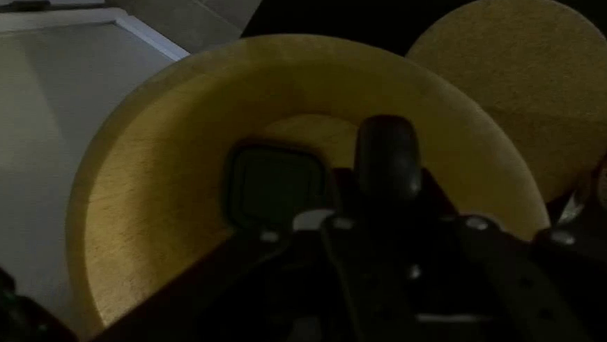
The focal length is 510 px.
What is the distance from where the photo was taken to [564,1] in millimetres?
400

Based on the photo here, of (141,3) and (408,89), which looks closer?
(408,89)

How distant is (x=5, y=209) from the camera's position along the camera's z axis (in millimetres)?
492

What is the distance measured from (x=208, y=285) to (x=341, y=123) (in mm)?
353

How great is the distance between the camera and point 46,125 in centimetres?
64.8

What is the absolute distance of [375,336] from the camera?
8.3 cm

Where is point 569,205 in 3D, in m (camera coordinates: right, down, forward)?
(0.222, 0.028, 0.438)

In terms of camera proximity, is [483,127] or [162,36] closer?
[483,127]

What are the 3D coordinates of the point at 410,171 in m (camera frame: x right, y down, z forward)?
(0.033, 0.000, 0.158)

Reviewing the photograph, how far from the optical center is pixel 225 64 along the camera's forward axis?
29.1cm

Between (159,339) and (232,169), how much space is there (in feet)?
1.266

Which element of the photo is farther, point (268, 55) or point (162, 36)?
point (162, 36)

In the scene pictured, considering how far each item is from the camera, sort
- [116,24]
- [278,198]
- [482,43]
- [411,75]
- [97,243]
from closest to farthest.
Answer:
[411,75] → [97,243] → [482,43] → [278,198] → [116,24]

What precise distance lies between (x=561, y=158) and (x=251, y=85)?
0.269 metres

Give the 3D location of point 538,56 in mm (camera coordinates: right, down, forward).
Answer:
(185, -91, 408)

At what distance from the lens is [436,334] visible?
0.093 metres

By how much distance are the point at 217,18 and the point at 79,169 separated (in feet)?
3.013

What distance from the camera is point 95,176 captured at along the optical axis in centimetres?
31.6

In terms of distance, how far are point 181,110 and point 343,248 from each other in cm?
24.3

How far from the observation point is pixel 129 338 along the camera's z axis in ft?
0.289

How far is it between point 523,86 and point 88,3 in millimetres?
997

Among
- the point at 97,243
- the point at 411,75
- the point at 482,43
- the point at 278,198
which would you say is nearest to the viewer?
the point at 411,75

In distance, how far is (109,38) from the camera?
1.020m
